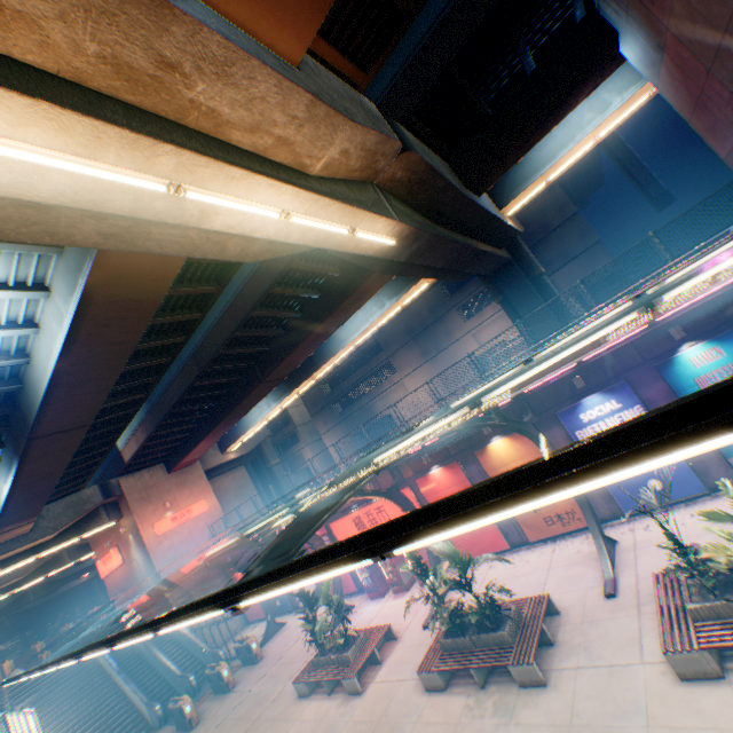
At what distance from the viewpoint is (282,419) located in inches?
2173

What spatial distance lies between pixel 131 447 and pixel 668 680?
101 feet

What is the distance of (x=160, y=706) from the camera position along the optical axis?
2020cm

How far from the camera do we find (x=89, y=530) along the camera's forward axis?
27594 mm

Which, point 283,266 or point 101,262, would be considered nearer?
point 101,262

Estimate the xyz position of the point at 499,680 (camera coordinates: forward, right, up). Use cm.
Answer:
(993, 362, -852)

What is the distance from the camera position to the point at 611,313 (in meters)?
7.17

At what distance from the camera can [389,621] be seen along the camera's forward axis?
16.6 m

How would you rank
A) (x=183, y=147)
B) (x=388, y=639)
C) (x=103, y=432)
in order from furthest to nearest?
(x=103, y=432) → (x=388, y=639) → (x=183, y=147)

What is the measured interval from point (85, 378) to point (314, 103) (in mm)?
11373

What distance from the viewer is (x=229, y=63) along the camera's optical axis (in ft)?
18.0

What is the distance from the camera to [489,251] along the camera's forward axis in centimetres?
1914

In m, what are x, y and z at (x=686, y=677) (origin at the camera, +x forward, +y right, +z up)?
(7.32, 6.39, -6.21)

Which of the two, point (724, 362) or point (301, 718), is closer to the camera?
point (724, 362)

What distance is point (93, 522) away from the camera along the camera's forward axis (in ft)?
91.8

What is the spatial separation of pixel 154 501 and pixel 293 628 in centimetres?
1555

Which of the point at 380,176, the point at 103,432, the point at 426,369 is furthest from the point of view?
the point at 426,369

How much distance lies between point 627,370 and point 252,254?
12991 millimetres

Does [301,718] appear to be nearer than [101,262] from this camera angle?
No

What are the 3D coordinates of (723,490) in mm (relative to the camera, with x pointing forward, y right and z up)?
(7832, 7624, -2656)

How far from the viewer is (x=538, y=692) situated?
8.94 meters

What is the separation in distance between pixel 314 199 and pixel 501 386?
591cm

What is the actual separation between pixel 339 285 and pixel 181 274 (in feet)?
25.2
